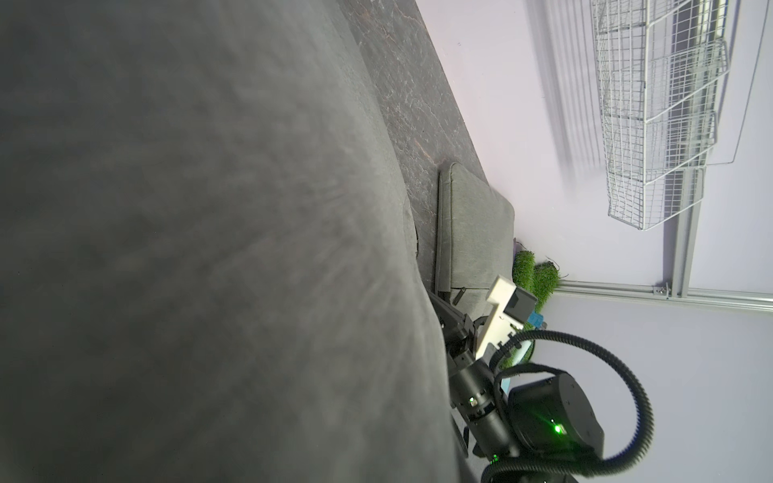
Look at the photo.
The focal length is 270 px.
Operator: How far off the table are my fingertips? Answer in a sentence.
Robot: The drop is 22.7 cm.
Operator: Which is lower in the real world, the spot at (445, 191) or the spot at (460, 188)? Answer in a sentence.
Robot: It's the spot at (445, 191).
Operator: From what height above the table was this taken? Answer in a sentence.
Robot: The camera is at 29.1 cm.
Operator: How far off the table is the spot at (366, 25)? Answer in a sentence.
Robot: Its height is 0.0 cm.
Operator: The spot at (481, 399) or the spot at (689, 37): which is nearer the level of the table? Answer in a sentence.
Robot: The spot at (481, 399) is lower.
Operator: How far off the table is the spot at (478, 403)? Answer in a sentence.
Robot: Its height is 16.8 cm.
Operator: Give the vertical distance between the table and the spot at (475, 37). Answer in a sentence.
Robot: It's 6.8 cm up.
